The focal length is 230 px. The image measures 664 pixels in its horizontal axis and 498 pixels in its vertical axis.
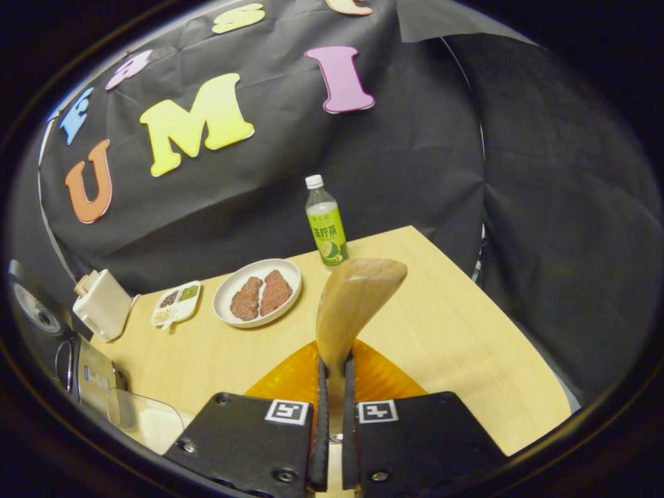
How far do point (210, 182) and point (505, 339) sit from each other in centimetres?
78.6

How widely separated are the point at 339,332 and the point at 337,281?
2.9 centimetres

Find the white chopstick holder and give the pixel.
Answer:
(102,305)

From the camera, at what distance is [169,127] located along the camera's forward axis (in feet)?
1.474

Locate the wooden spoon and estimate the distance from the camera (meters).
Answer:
[354,301], 0.091 meters

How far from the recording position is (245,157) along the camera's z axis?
561 millimetres

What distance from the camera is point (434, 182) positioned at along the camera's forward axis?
69.2 cm

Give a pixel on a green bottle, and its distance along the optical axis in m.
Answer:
[326, 220], 0.412 m

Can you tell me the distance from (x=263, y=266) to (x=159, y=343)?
34.3cm

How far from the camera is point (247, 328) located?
364 mm

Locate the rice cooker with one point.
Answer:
(87, 373)

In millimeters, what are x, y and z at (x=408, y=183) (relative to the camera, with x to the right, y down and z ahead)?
(256, -250, 690)

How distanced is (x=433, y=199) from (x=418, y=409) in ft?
2.602

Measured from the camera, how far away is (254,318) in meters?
0.375

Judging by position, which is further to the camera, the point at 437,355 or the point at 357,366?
the point at 437,355

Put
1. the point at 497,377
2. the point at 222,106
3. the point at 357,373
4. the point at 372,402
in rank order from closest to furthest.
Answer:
the point at 372,402, the point at 357,373, the point at 497,377, the point at 222,106

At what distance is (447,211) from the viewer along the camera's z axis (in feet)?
2.437

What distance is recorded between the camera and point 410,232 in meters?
0.534

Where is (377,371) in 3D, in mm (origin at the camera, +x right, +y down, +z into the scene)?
(23, 69, 94)

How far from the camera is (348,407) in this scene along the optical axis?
0.210ft

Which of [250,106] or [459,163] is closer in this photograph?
[250,106]
